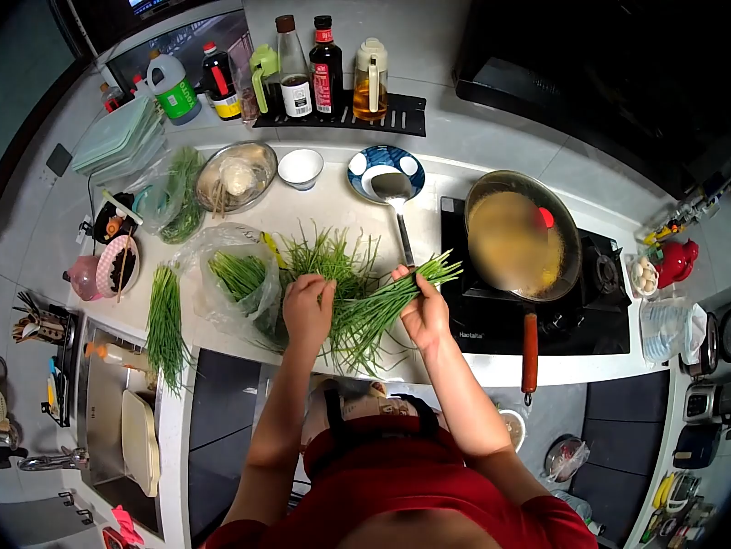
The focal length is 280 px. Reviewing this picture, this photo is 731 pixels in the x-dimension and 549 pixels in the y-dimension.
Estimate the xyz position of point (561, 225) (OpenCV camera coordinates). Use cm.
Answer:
(47.8, -12.0, 55.7)

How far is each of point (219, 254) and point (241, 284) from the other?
12.6cm

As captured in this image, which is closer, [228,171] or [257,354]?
[257,354]

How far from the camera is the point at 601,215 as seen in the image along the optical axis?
0.878 m

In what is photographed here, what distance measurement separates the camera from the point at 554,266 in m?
0.533

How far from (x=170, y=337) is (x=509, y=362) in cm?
86.6

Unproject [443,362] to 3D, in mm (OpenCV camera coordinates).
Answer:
(114, 127, 383)

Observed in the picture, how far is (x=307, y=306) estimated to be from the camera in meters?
0.405

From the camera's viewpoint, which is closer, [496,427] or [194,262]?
[496,427]

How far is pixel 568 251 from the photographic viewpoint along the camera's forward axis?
54.6cm

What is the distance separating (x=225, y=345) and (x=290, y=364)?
0.344 meters

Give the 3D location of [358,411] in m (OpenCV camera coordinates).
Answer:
(-0.011, 0.251, 0.476)

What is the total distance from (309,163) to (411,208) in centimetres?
31.4

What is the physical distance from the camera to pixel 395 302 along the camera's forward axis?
45.3 cm

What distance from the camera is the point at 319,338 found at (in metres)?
0.404

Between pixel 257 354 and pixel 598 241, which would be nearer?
pixel 257 354

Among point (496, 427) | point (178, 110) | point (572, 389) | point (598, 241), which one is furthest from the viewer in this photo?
point (572, 389)

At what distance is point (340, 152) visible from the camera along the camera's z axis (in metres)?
0.786

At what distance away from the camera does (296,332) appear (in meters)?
0.397

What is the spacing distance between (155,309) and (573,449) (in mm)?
2093

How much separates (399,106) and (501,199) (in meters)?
0.327

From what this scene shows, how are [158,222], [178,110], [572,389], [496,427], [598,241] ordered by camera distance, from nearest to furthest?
[496,427] < [158,222] < [178,110] < [598,241] < [572,389]

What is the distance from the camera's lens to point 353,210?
0.754 meters
